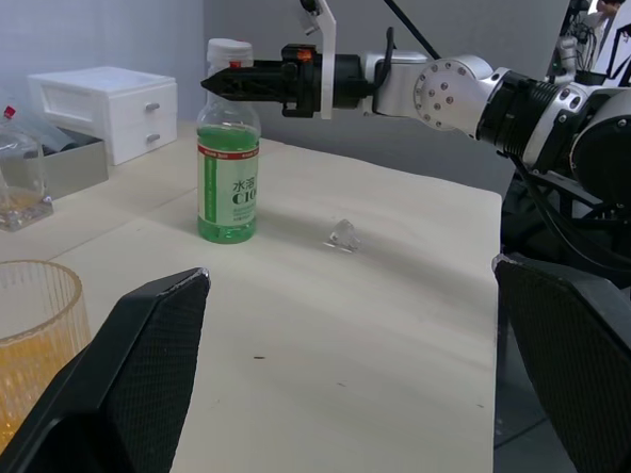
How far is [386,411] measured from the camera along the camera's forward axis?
0.282 m

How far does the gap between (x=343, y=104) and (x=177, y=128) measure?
49.5 centimetres

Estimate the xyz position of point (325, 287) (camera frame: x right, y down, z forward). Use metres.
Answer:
(0.009, 0.047, 0.400)

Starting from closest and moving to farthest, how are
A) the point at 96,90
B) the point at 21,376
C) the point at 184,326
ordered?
the point at 184,326 → the point at 21,376 → the point at 96,90

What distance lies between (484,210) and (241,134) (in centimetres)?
39.5

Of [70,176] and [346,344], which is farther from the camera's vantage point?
[70,176]

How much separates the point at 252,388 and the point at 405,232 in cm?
30.0

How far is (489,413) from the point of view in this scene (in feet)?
0.957

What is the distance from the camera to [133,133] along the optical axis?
0.618m

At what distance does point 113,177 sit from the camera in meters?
0.561

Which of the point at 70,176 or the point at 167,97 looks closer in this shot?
the point at 70,176

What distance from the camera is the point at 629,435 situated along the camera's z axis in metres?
0.061

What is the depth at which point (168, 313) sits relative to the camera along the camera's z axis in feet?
0.250

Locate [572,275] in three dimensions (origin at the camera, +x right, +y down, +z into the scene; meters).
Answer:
(0.048, 0.007, 0.079)

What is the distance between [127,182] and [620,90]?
0.530 m

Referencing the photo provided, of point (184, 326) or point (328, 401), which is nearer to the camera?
point (184, 326)

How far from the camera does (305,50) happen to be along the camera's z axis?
37.2 centimetres

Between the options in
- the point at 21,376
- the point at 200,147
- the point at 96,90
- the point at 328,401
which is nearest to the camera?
the point at 21,376

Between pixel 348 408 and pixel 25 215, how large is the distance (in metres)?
0.378

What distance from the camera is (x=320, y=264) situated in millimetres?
432

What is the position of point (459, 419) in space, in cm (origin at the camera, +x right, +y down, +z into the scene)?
(9.7, 12.3, 28.4)

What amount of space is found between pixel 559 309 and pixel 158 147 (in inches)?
27.32

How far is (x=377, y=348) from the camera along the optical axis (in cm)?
33.5
